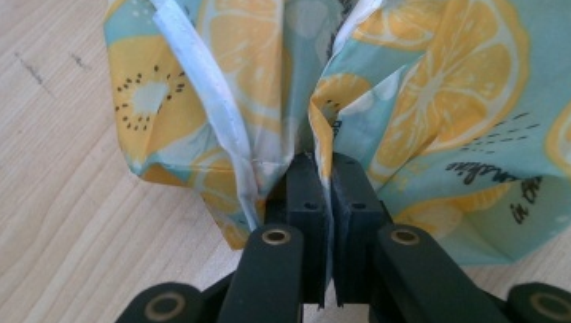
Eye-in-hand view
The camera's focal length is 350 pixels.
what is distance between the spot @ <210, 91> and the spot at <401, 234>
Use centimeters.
5.7
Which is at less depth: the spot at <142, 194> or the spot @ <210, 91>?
spot @ <210, 91>
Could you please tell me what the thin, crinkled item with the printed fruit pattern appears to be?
It appears to be a piece of thin fabric or a bag printed with fruit.
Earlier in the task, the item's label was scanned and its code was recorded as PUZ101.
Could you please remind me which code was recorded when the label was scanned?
PUZ101
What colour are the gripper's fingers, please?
Black
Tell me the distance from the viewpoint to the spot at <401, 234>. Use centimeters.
7.2
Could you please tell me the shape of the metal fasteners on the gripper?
Round, like rings
